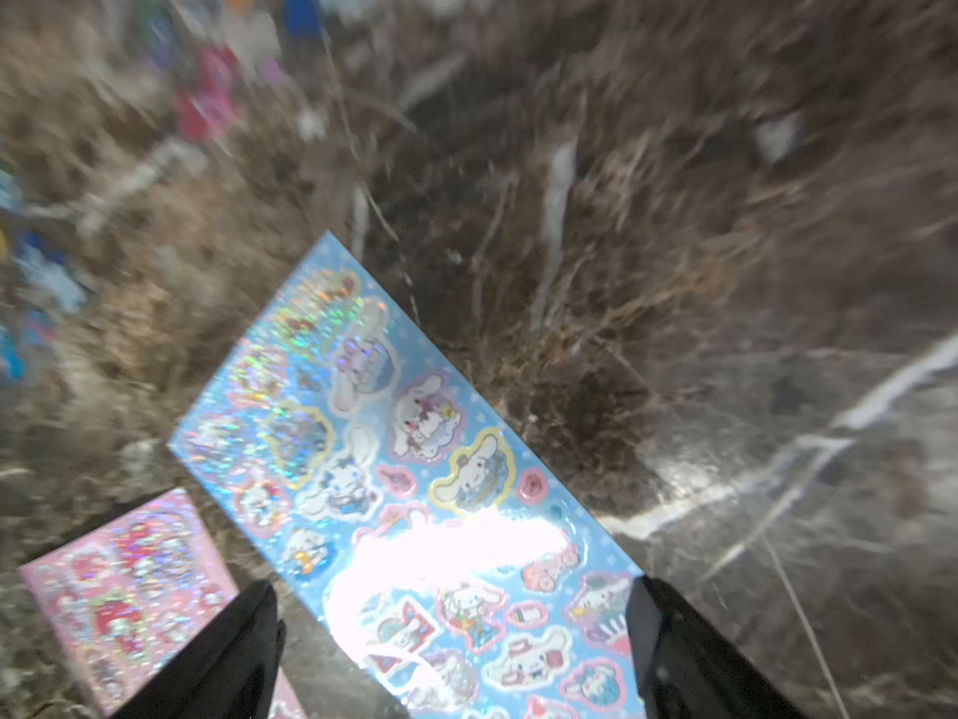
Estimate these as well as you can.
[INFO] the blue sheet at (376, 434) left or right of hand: left
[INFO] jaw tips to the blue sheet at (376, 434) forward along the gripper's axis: 0.039 m
